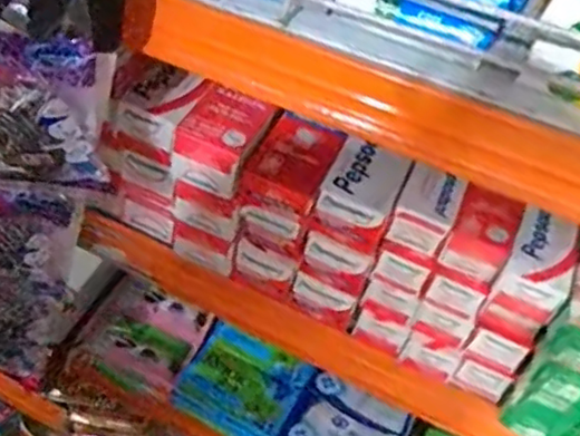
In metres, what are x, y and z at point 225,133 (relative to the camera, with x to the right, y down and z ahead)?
(-0.041, -0.054, 0.442)

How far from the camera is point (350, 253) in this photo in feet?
1.486

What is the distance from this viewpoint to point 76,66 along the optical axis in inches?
13.68

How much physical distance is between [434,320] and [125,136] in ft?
0.760

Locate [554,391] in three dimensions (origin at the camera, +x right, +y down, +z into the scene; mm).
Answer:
(144, 97, 426)

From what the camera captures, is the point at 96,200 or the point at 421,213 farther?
the point at 96,200

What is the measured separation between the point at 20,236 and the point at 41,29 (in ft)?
0.511

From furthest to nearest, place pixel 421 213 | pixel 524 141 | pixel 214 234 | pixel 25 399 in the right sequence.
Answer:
pixel 25 399 → pixel 214 234 → pixel 421 213 → pixel 524 141

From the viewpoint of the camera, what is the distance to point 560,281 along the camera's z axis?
409 millimetres

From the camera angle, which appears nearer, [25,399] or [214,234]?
[214,234]

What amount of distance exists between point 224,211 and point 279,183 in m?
0.049

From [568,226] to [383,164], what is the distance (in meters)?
0.108

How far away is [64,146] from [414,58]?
0.188 m

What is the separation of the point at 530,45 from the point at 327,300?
20.8 centimetres

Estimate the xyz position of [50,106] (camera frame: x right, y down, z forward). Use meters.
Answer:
(-0.123, -0.058, 0.347)

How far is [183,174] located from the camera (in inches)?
17.94

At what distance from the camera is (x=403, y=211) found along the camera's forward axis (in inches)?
16.96

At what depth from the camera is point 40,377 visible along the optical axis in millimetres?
754

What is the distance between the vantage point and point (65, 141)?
362 mm

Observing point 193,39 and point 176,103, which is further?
point 176,103

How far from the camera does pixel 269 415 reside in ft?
2.088

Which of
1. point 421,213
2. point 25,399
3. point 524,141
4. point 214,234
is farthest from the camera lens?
point 25,399

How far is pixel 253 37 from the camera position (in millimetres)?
389
